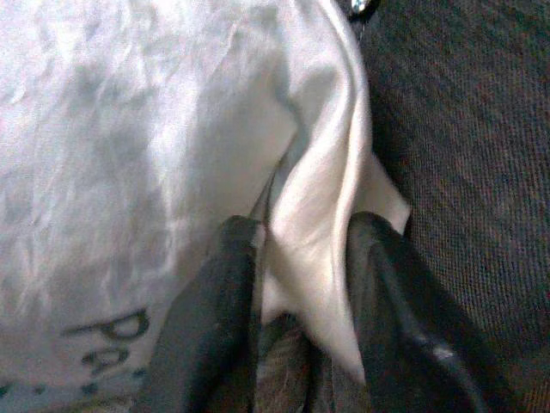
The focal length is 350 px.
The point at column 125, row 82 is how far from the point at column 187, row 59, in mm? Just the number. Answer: 17
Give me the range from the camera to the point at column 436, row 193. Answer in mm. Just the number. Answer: 106
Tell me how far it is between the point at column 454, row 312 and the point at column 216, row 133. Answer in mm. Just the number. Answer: 69
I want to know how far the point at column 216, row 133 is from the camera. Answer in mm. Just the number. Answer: 95
